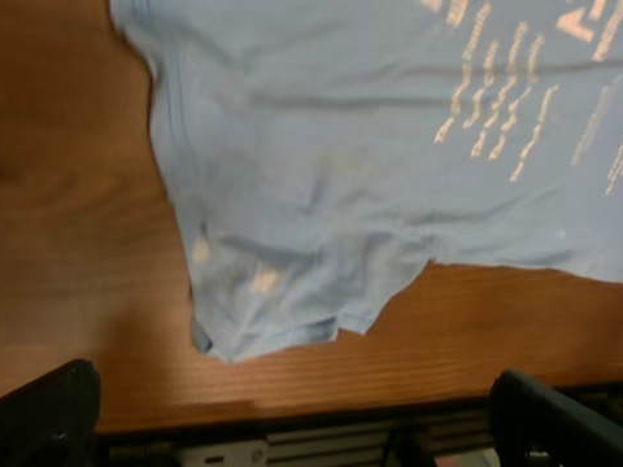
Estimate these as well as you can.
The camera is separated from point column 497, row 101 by 34 cm.
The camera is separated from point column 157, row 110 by 26 cm.
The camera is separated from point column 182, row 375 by 33 cm.
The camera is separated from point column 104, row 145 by 25 cm.
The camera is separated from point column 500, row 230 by 39 cm.
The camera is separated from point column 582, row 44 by 35 cm.
